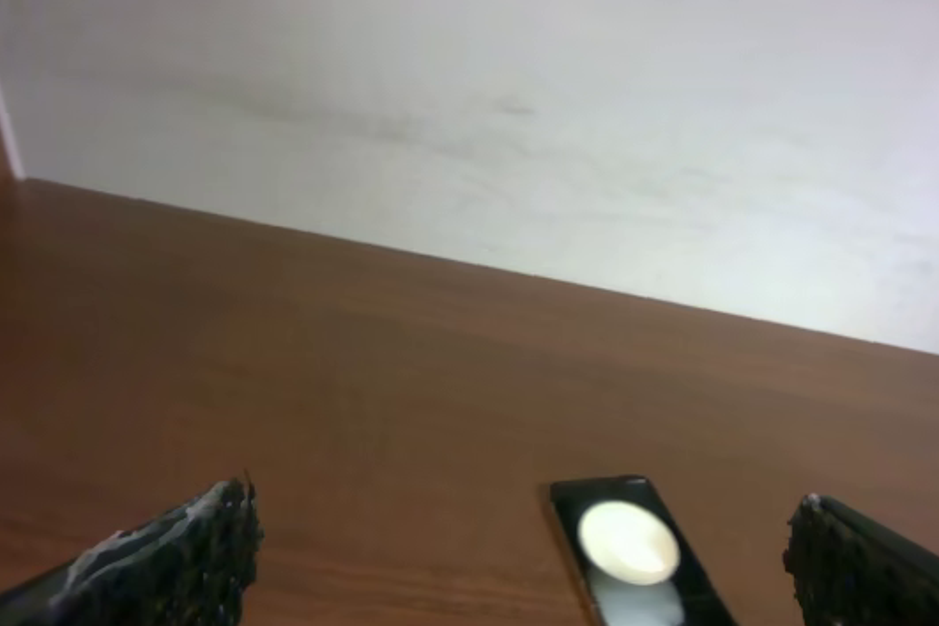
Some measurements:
| distance from camera to the phone seen at [669, 609] (millimeters) | 293 |
| left-right and up-down from the gripper axis to the phone seen at [669, 609] (millimeters) | right 69, then down 190 |
